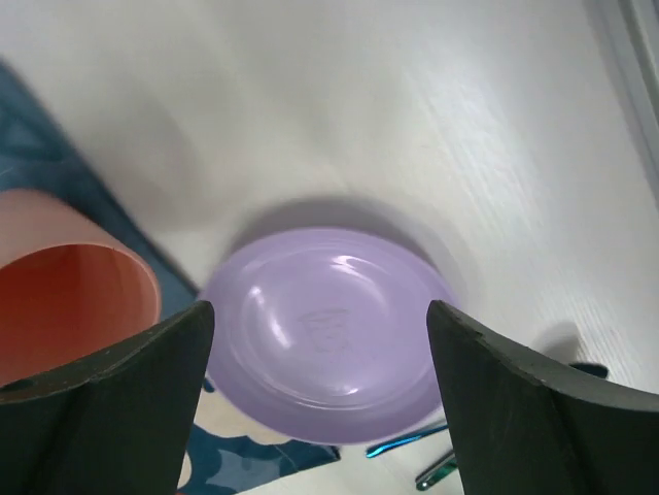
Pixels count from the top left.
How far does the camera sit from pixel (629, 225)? Somewhere near 0.255 m.
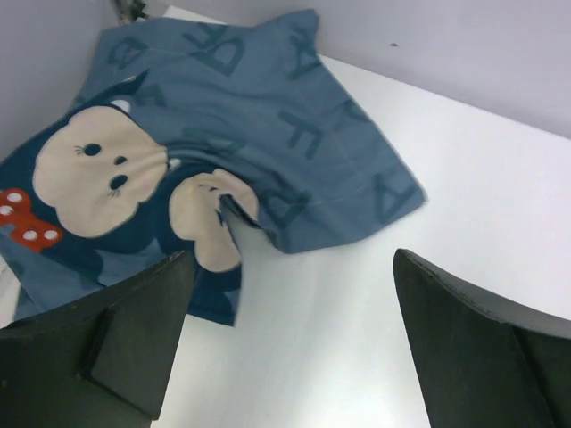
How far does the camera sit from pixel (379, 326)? Somewhere near 0.339 m.
